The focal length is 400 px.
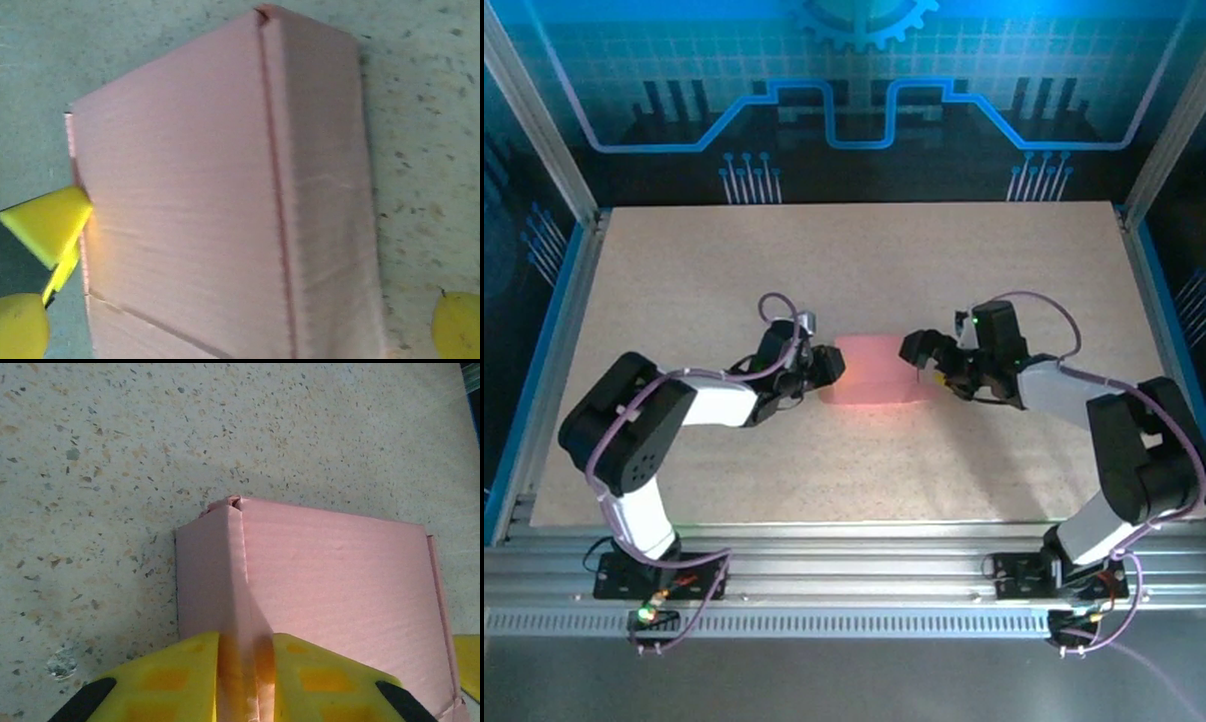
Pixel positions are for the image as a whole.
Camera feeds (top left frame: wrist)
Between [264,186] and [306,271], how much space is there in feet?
0.08

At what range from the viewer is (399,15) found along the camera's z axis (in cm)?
11.9

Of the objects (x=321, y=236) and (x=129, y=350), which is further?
(x=129, y=350)

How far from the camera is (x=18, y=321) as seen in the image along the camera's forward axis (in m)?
0.08

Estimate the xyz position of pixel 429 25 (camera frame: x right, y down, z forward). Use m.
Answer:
(0.054, -0.044, 0.113)

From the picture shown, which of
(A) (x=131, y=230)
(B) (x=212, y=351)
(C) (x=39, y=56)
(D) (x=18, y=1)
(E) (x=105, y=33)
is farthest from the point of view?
(D) (x=18, y=1)

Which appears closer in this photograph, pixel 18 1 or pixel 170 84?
pixel 170 84

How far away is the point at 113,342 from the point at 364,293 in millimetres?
129

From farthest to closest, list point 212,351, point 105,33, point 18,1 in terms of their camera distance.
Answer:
1. point 18,1
2. point 105,33
3. point 212,351

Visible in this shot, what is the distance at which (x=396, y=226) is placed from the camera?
0.13 meters

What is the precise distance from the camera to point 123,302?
0.591 ft

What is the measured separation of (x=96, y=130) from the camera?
0.604ft

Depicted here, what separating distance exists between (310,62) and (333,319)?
0.07 meters

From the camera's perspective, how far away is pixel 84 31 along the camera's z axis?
0.909 ft

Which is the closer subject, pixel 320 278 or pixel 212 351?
pixel 320 278

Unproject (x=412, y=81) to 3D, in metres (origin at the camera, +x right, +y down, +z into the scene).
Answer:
(0.051, -0.029, 0.118)

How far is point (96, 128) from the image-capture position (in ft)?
0.61

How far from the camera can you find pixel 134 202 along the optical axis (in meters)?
0.16

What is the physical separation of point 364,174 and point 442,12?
0.05 meters

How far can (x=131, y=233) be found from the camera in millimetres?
168

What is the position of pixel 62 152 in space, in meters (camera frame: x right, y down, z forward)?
(-0.149, -0.023, 0.330)
